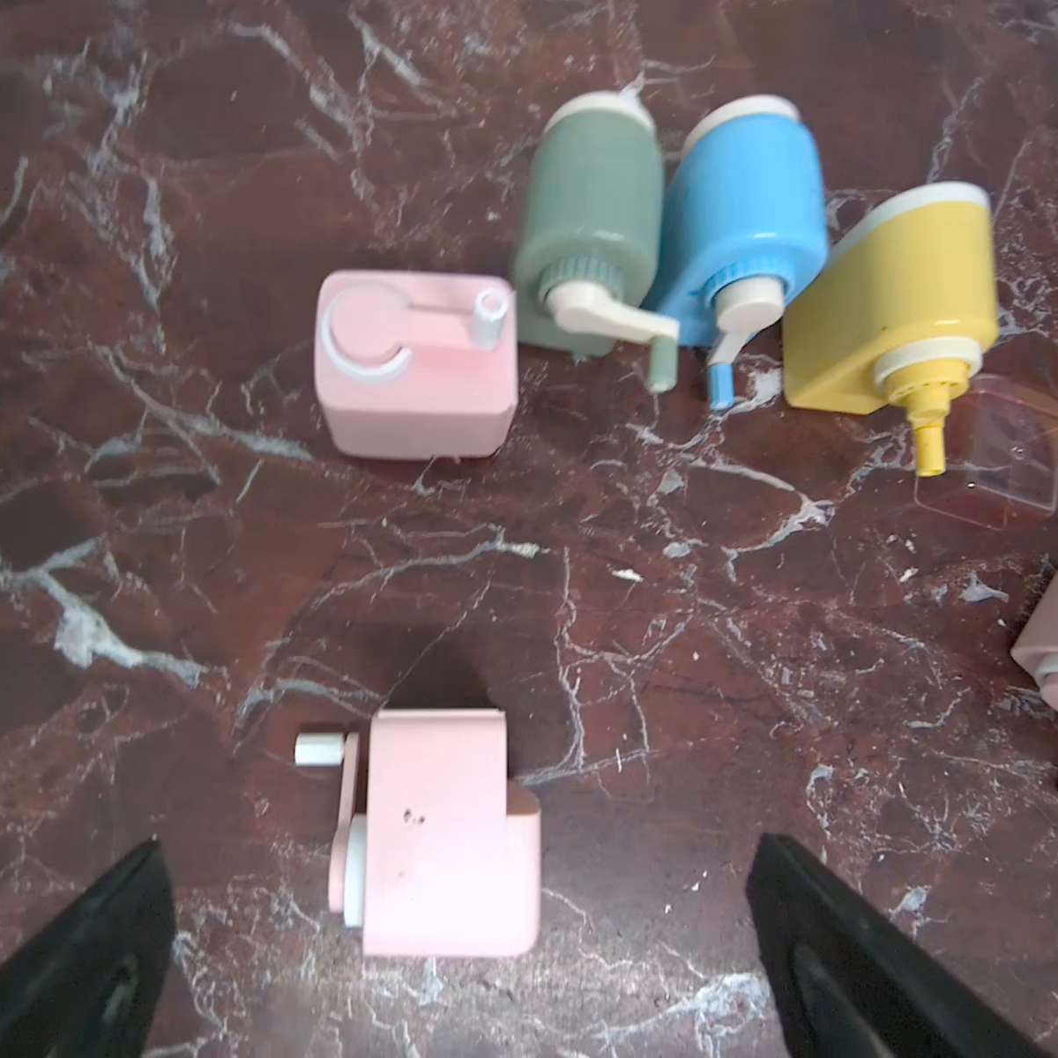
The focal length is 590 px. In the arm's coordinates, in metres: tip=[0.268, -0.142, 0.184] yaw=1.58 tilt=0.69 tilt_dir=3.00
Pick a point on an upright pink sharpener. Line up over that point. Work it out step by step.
Upright pink sharpener: at (413, 362)
Spot straight below the gripper: (424, 749)
Offset right in the picture ~ -0.006 m
Offset up in the picture ~ 0.132 m
Picture right, in the arm's axes = (cos(yaw), sin(yaw)) = (cos(1.58), sin(1.58)) = (-0.009, 1.000)
Picture up, in the arm's axes = (-sin(yaw), cos(yaw)) = (-1.000, -0.009)
Move = offset right * picture right + offset up * picture up = -0.006 * (-0.009, 1.000) + 0.132 * (-1.000, -0.009) = (-0.132, -0.007) m
Target = tip + move = (0.268, -0.142) + (-0.132, -0.007) = (0.136, -0.149) m
Distance to move = sqrt((-0.132)**2 + (-0.007)**2) = 0.132 m
Lined up already (within 0.02 m)? 0.132 >= 0.02, so no
